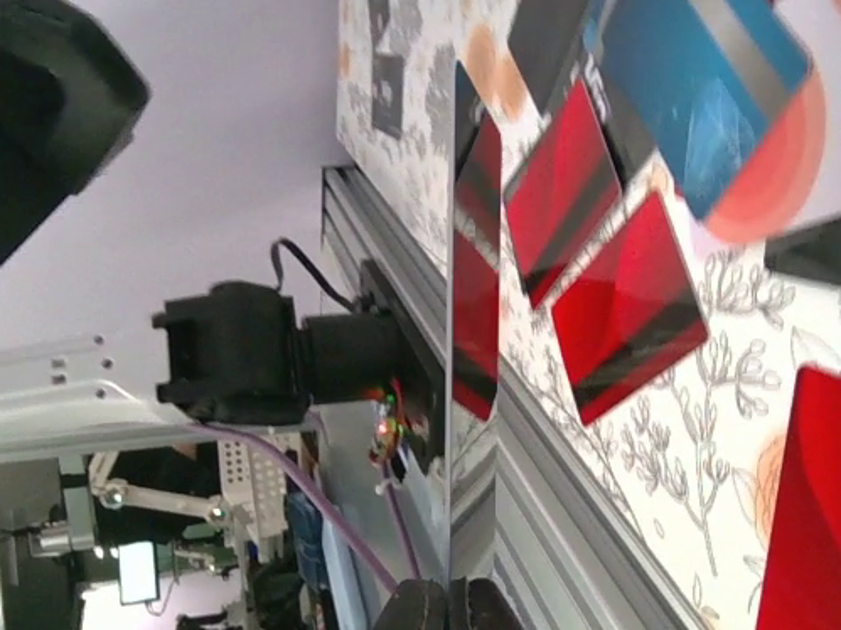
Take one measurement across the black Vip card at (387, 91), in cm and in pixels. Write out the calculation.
True size ≈ 5.3 cm
Edge pixels: (387, 54), (387, 133)
Size in the image = 133 - 54 = 79 px
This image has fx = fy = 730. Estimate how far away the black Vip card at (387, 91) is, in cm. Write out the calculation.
Distance = focal length * true size / size in the image = 730 * 5.3 / 79 = 49.0 cm
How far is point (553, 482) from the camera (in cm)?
31.3
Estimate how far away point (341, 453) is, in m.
0.742
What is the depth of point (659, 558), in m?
0.242
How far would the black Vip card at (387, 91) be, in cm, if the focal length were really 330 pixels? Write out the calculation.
Distance = focal length * true size / size in the image = 330 * 5.3 / 79 = 22.1 cm
